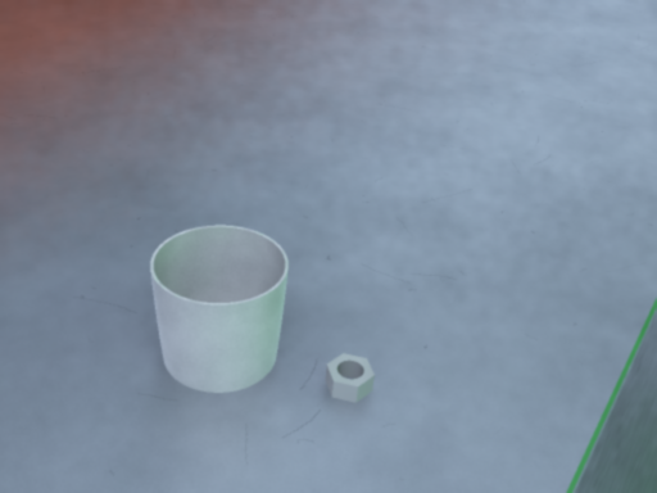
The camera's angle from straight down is 56°.
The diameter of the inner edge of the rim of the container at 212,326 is 2.3 inches.
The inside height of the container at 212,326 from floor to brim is 1.9 inches.
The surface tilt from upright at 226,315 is 2°.
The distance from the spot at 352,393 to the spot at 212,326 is 2.8 inches.
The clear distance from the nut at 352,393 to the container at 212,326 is 1.0 inches.
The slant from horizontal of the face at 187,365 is 85°.
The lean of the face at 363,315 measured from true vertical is 90°.
